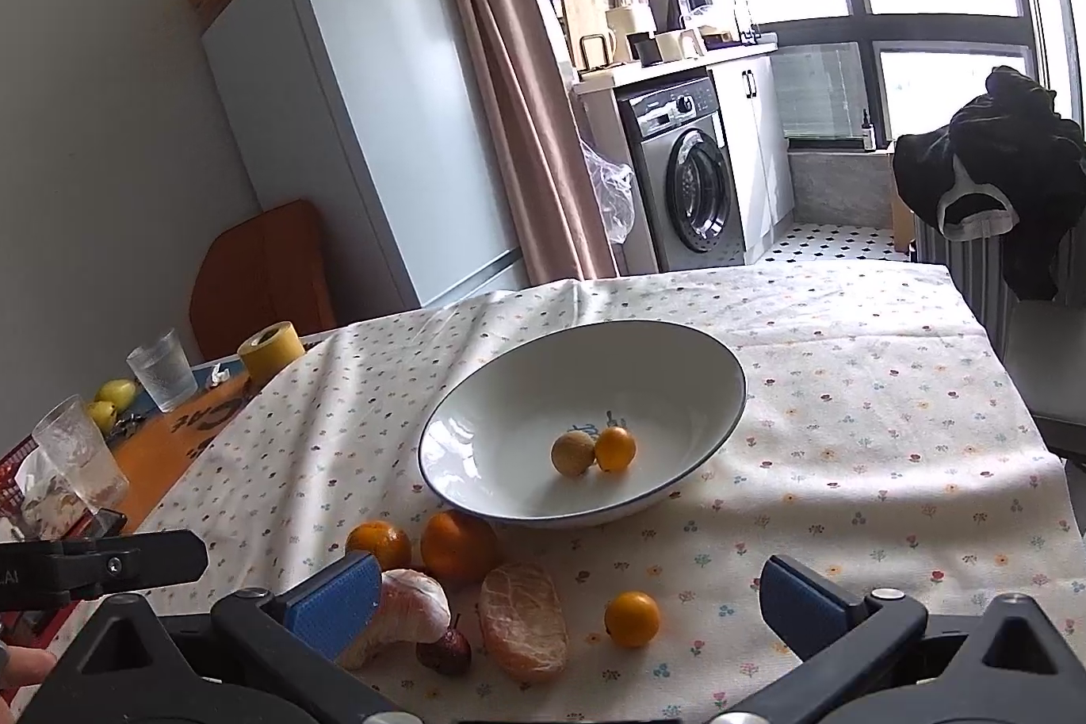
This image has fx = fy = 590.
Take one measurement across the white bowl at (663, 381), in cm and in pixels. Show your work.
True size: about 20.3 cm
Edges: (423, 474), (744, 378)
Apparent size = sqrt((744 - 423)^2 + (474 - 378)^2) = 335 px
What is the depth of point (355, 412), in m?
0.524
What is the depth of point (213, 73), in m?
1.133
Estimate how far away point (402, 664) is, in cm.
27.8
